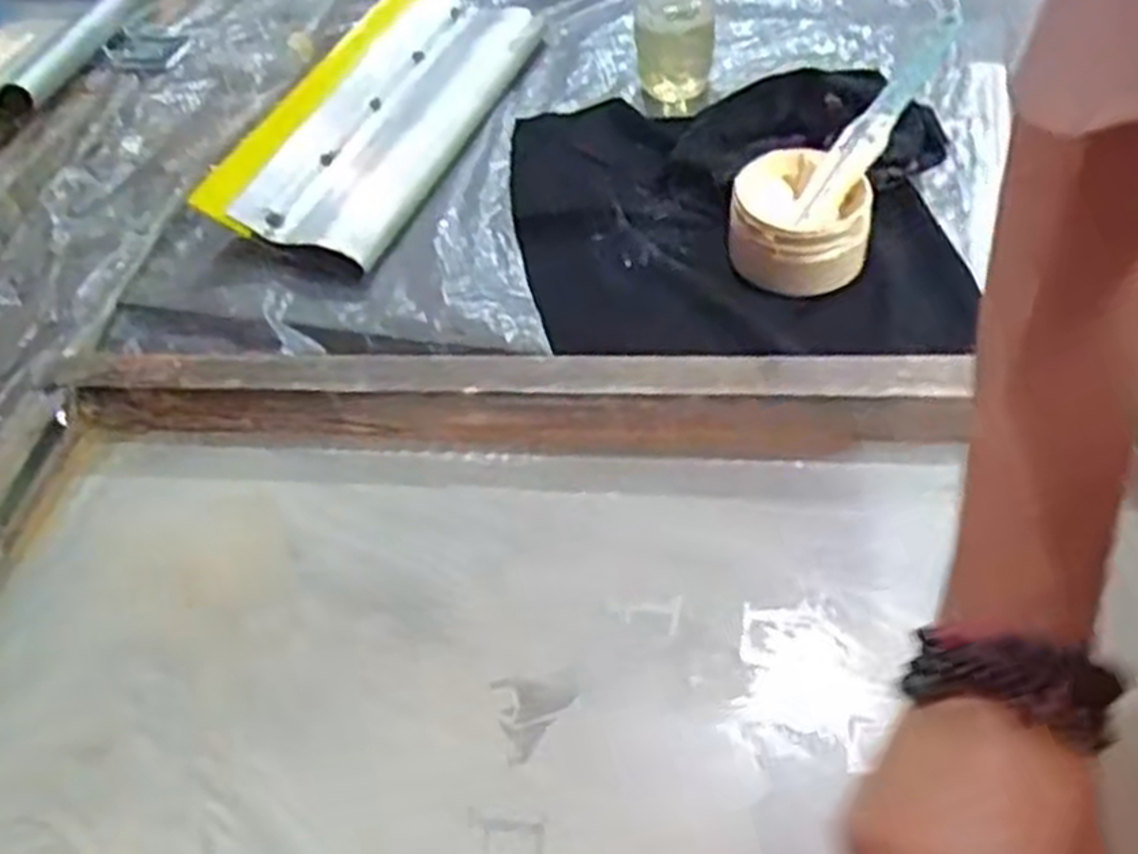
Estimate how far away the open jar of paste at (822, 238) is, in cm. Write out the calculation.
Opposite edges: (800, 148), (800, 299)
Real span ≈ 10.0 cm
Span in pixels = 299 − 148 = 151 px
Focal length ≈ 1050 px
Distance = focal length × real span / span in pixels = 1050 × 10.0 / 151 = 69.5 cm
